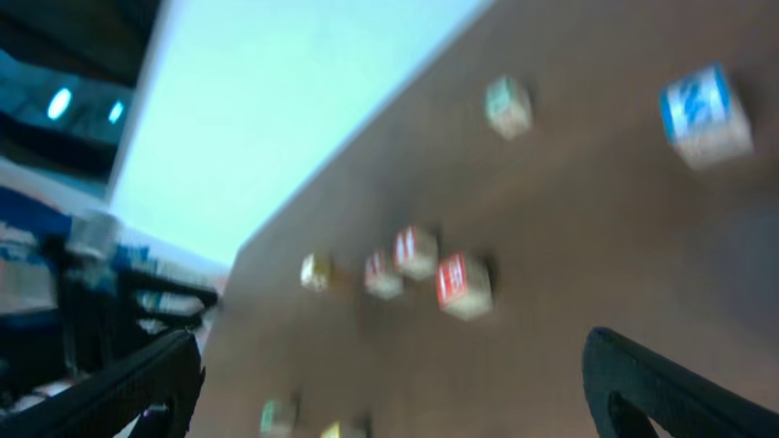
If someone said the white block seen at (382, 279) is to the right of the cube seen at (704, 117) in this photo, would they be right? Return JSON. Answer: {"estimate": "no"}
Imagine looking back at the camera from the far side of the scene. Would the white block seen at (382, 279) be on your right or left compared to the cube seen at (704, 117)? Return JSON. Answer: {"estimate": "right"}
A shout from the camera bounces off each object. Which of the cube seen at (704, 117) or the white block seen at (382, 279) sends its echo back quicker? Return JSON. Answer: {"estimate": "the cube"}
